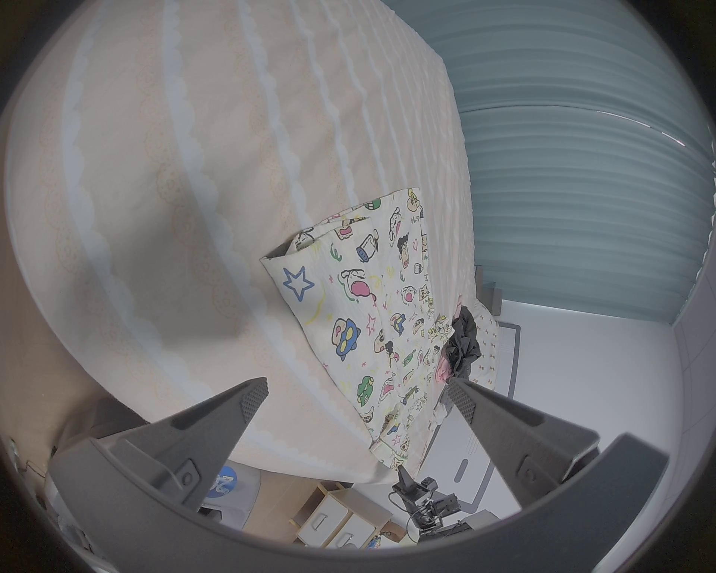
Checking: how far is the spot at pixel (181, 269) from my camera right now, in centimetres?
9.7 centimetres
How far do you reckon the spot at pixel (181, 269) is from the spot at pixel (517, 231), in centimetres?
178.3 centimetres
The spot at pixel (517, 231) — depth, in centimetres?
119.6 centimetres
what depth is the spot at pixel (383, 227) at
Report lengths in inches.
10.6 inches
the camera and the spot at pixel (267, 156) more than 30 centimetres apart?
no
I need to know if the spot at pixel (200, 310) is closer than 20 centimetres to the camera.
yes
